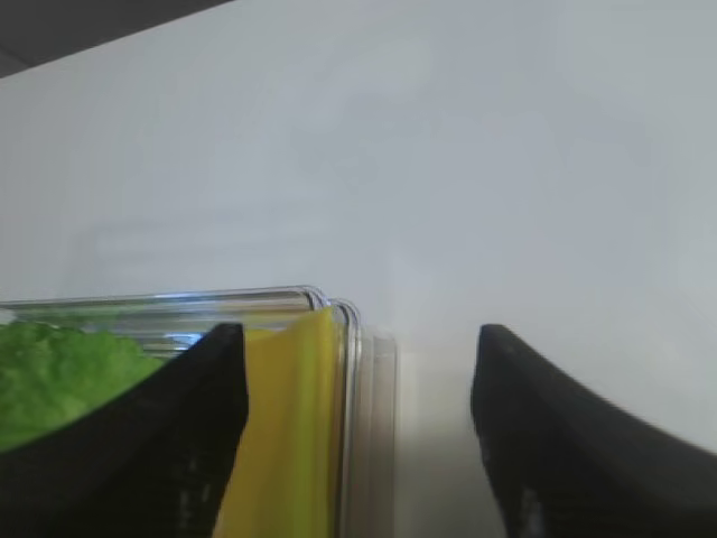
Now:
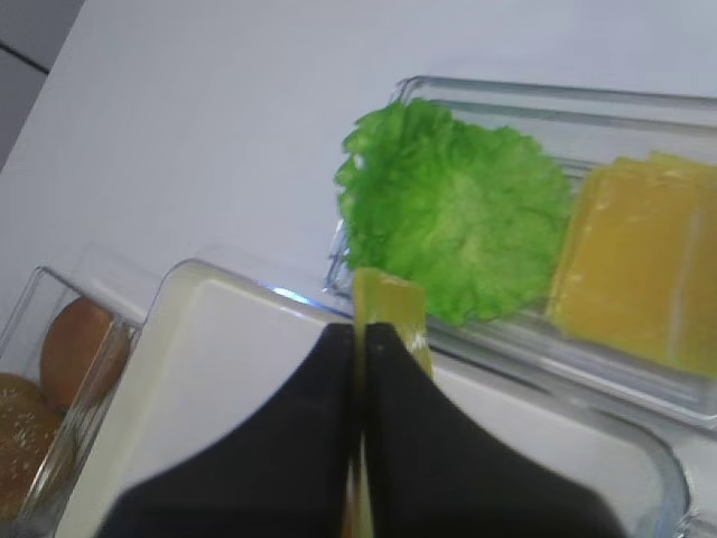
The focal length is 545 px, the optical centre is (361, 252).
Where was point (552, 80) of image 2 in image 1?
[180, 243]
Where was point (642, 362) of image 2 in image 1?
out of view
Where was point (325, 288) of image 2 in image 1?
out of view
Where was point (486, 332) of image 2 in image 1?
out of view
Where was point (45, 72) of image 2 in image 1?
out of view
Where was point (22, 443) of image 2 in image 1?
out of view
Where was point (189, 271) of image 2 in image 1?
out of view
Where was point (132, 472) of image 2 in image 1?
out of view
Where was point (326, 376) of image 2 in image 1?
on the gripper
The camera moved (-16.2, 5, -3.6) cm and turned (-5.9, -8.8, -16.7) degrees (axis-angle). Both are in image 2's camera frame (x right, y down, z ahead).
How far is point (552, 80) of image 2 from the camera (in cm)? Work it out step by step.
Match in image 1: (180, 243)
Lens distortion: small
With the camera's turn undone = (180, 243) rotated by (5.9, 8.8, 16.7) degrees = (284, 150)
Disparity in x = 284 − 552 = -268 px
Pixels from centre = 284 − 361 = -77 px
Depth = (focal length × move right − pixels from centre × move ahead) ÷ disparity = (545 × (-16.2) − (-77) × (-3.6)) ÷ (-268) = (-8829 − 277.2) ÷ (-268) = -9106.2 ÷ (-268) = 34.0 cm
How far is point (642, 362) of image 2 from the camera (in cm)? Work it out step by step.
Match in image 1: out of view, so can't triangulate
Estimated depth ≈ 26.1 cm
